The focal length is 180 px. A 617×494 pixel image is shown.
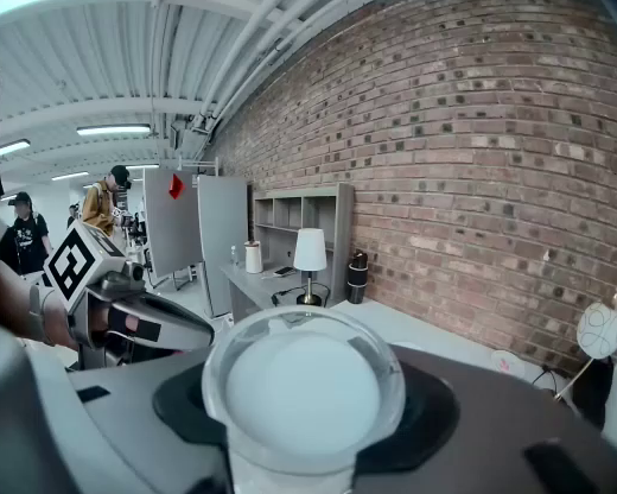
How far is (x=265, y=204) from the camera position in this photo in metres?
1.42

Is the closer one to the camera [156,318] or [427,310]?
[156,318]

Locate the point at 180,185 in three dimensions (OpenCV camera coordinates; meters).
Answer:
(-1.048, -0.515, 1.256)

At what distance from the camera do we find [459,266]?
1.907ft

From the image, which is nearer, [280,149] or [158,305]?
[158,305]

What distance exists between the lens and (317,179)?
110.8 cm

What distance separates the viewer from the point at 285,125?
127.7 centimetres

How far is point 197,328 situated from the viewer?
157 mm

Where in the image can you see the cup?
[303, 399]

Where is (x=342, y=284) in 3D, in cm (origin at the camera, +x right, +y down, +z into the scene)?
(19.1, 20.9, 98.7)

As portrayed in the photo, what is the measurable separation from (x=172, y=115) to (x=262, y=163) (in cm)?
251.1

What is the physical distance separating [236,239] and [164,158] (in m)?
4.76

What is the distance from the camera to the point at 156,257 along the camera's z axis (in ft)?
3.65

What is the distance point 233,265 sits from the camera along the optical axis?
129.8cm

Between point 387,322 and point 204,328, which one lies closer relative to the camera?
point 204,328

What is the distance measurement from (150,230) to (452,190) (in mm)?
1784

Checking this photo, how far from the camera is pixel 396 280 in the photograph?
79.6 centimetres

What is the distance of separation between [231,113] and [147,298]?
2949 mm
